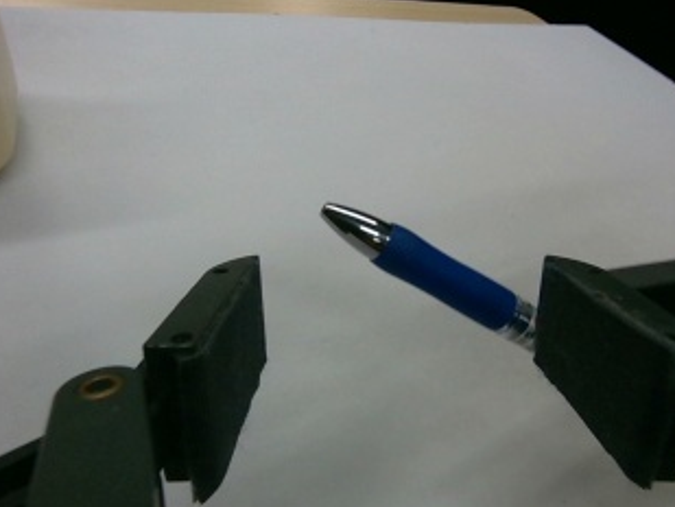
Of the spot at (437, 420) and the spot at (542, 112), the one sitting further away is the spot at (542, 112).
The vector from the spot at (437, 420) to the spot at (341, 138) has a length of 17.2 cm.
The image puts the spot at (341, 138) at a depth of 28.0 cm.
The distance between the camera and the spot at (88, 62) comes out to 27.3 cm.
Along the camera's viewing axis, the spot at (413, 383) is 17.9 cm out.
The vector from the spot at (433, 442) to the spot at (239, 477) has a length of 6.7 cm.
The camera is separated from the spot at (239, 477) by 14.3 cm.
